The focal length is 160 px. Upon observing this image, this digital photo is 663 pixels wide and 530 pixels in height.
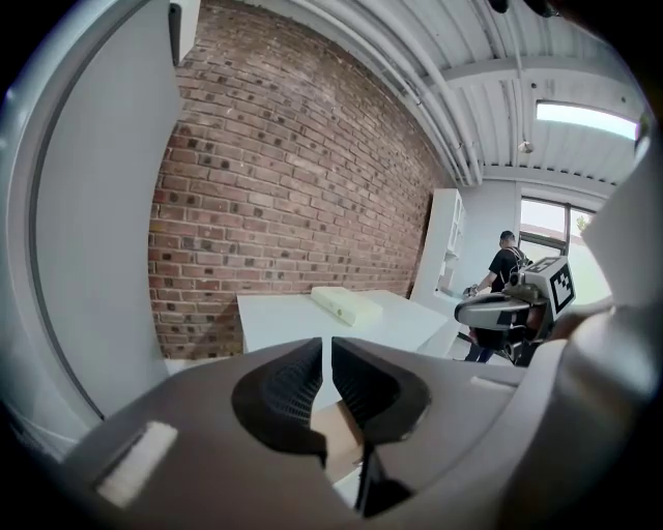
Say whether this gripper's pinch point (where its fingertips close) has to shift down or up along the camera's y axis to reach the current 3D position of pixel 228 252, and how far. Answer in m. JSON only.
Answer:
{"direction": "up", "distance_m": 0.096}

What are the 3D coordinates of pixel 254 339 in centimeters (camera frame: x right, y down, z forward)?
(-23.5, 24.8, 44.2)

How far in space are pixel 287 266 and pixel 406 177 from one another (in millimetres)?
1312

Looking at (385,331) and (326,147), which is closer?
(385,331)

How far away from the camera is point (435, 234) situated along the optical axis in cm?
150.3

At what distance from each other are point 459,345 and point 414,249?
1.81 m

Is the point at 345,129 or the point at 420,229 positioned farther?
the point at 420,229

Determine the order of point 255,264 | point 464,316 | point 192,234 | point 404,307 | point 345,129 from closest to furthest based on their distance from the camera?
point 464,316 < point 192,234 < point 255,264 < point 345,129 < point 404,307

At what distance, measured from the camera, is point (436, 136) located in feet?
4.28

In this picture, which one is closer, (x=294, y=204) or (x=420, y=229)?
(x=294, y=204)

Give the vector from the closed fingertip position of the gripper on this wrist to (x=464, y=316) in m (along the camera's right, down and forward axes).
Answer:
(0.167, 0.017, 0.046)

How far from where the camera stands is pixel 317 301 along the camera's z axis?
2.685 ft

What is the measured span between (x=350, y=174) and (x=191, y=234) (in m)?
0.91

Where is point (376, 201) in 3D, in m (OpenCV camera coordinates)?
(0.361, -0.448, 1.085)

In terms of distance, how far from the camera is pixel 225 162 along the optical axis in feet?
1.71

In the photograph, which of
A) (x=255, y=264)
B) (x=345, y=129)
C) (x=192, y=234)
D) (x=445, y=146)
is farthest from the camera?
(x=445, y=146)

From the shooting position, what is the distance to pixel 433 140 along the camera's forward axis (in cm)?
142.0

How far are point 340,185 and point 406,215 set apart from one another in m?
0.84

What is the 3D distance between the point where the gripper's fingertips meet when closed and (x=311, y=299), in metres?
0.77

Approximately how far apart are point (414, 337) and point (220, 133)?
1.25 metres

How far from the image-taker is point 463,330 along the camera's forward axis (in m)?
2.03

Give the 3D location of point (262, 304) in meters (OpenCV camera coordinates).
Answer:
(-0.300, 0.199, 0.673)

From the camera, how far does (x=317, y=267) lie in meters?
0.93

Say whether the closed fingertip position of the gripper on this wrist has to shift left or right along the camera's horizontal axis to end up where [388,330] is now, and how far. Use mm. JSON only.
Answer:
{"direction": "right", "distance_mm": 276}

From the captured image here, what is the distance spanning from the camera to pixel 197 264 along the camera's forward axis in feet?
1.83

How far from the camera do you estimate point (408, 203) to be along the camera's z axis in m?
1.35

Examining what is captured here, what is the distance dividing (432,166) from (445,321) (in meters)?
1.79
